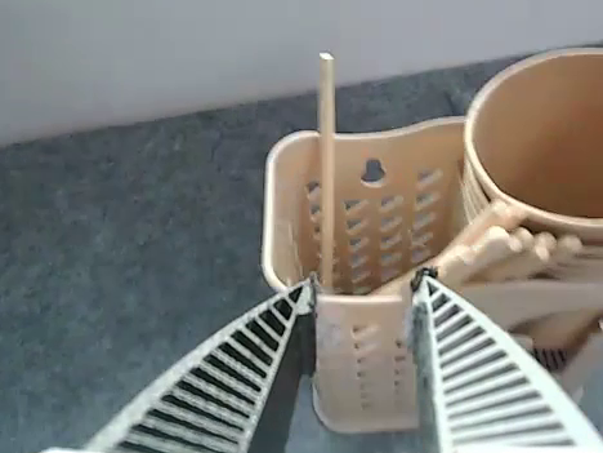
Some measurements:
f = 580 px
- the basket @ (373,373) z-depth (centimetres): 24.7
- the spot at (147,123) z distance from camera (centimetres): 47.4
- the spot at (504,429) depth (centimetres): 8.3
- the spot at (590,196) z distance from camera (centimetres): 22.6
